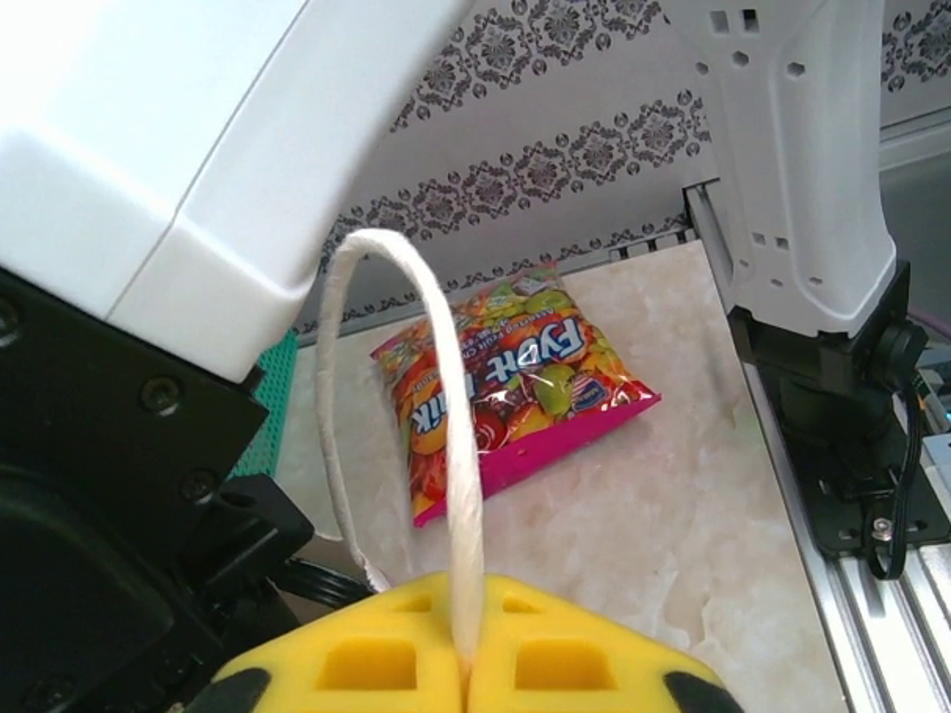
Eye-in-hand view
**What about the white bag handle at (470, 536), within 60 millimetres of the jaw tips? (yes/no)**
Yes.

